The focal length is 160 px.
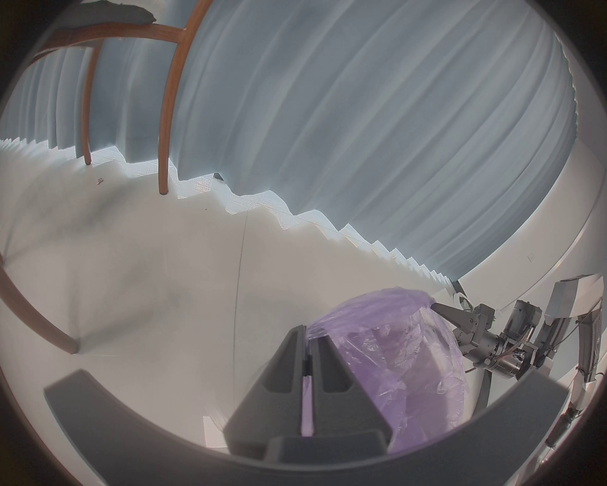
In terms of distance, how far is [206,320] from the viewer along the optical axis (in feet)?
0.845

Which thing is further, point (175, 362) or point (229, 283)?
point (229, 283)

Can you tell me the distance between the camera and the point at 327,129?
40.9 centimetres

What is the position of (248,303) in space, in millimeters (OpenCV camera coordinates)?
(-113, 125, 322)

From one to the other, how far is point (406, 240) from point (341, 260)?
0.460m

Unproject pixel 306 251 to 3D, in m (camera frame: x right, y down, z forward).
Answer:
(0.010, 0.023, 0.518)

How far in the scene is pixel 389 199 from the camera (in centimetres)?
61.4

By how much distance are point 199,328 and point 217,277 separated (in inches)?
4.42

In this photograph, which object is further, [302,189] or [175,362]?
[302,189]

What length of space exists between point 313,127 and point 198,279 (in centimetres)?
49.4

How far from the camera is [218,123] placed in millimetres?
364

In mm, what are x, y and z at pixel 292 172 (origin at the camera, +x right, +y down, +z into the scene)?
(-33, -226, 494)

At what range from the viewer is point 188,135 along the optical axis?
1.071 ft

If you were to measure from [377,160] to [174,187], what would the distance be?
65.4 centimetres

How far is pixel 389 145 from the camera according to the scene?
1.504 feet

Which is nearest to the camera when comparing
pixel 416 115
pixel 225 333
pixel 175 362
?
pixel 175 362

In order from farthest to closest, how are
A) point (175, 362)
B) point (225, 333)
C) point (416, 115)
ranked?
1. point (416, 115)
2. point (225, 333)
3. point (175, 362)

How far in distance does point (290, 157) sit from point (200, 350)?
542mm

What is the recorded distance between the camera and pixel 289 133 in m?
0.417

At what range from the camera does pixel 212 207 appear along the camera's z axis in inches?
16.94

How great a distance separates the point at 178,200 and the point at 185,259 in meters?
0.196

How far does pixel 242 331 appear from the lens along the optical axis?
27.9 centimetres

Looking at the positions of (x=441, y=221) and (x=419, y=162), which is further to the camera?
(x=441, y=221)
